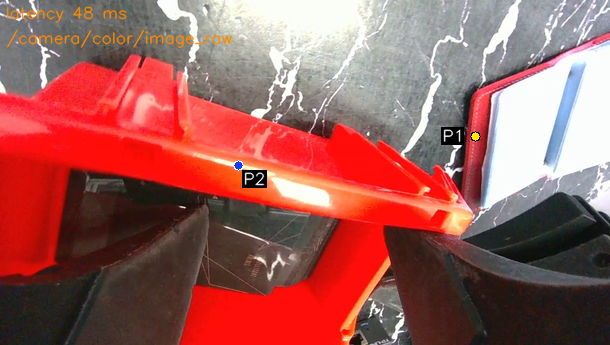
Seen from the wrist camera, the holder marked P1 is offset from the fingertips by 0.12 m right.
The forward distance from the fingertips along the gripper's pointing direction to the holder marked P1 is 0.07 m.
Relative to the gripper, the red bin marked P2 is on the left.
